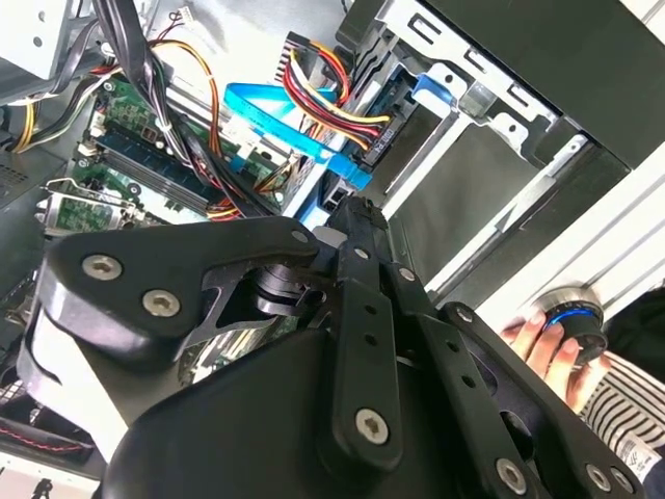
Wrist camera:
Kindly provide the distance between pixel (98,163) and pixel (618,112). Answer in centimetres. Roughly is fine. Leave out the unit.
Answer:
34
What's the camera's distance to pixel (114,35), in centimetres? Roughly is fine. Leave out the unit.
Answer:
20
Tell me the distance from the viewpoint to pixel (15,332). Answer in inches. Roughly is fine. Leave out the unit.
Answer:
15
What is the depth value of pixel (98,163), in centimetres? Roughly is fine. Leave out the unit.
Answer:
33
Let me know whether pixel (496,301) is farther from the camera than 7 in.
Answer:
Yes.
